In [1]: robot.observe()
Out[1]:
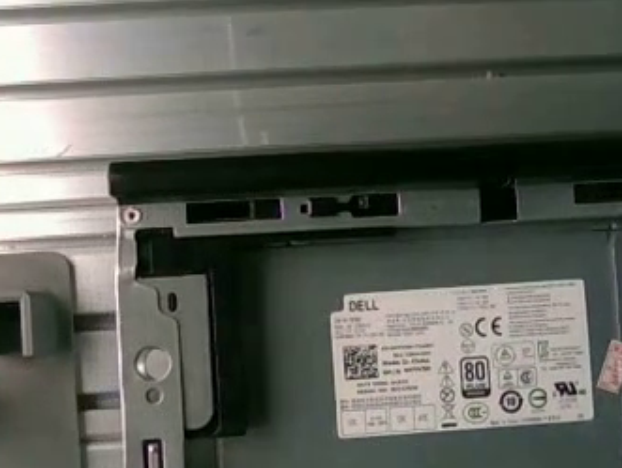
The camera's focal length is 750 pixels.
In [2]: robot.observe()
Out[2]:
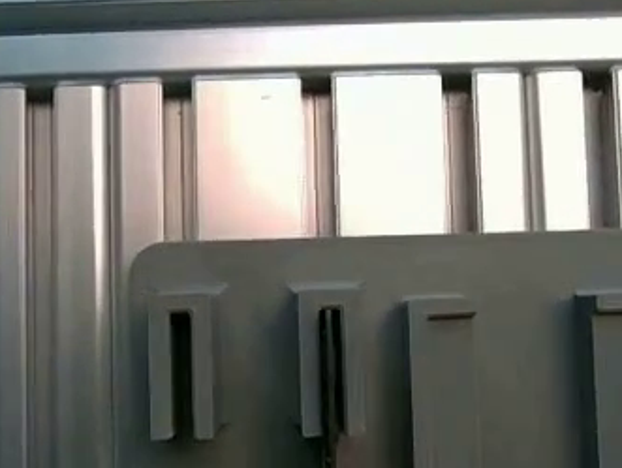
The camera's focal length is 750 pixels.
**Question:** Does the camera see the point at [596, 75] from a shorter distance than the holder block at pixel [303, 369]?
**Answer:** Nope.

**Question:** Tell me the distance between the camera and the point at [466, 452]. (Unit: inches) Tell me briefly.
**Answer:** That's 8 inches.

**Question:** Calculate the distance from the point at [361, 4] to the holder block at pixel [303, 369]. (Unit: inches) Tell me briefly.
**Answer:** Looks like 4 inches.

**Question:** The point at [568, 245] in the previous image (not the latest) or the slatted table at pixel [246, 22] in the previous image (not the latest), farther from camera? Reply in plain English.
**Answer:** The slatted table at pixel [246, 22] in the previous image (not the latest), by depth.

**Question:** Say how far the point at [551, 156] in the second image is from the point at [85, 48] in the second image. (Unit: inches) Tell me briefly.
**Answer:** Close to 5 inches.

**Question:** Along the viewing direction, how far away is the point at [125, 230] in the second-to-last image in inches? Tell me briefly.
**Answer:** Approximately 8 inches.

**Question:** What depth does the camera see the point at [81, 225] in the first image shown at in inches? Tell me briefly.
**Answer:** I'd estimate 15 inches.

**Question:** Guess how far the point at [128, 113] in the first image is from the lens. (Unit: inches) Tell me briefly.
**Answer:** Maybe 15 inches.

